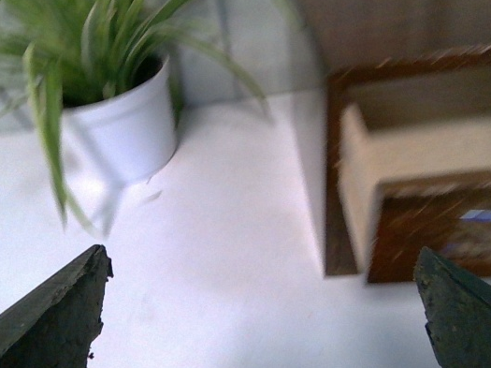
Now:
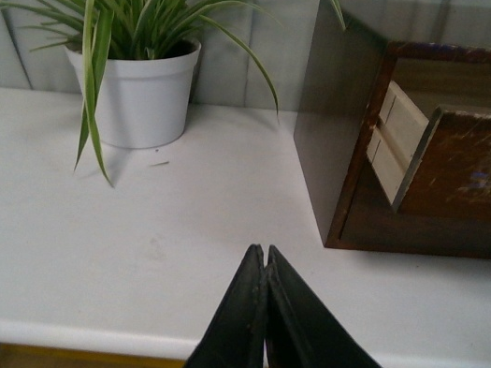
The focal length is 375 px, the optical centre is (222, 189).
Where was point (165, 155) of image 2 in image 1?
[157, 185]
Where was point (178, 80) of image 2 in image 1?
[150, 105]
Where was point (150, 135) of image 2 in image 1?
[138, 166]
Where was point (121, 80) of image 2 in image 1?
[89, 127]
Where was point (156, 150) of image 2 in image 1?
[149, 180]
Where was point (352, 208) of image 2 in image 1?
[341, 242]
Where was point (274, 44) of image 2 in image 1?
[252, 29]
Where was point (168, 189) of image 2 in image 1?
[161, 228]
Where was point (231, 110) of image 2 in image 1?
[225, 107]
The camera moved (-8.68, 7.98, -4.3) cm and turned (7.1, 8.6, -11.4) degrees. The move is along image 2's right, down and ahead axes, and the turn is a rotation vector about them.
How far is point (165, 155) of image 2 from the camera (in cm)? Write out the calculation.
Match in image 1: (157, 185)
Lens distortion: small
With the camera's turn undone = (157, 185) rotated by (-7.1, -8.6, 11.4) degrees = (94, 213)
Disparity in x = 94 - 165 = -71 px
Pixels from centre = 94 - 222 = -128 px
Depth = (focal length * move right - pixels from centre * move ahead) / disparity = (375 * (-8.68) - (-128) * (-4.3)) / (-71) = (-3255 - 550.4) / (-71) = -3805.4 / (-71) = 53.6 cm
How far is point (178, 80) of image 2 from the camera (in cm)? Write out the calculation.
Match in image 1: (150, 105)
Lens distortion: small
With the camera's turn undone = (150, 105) rotated by (-7.1, -8.6, 11.4) degrees = (106, 132)
Disparity in x = 106 - 178 = -72 px
Pixels from centre = 106 - 222 = -116 px
Depth = (focal length * move right - pixels from centre * move ahead) / disparity = (375 * (-8.68) - (-116) * (-4.3)) / (-72) = (-3255 - 498.8) / (-72) = -3753.8 / (-72) = 52.1 cm
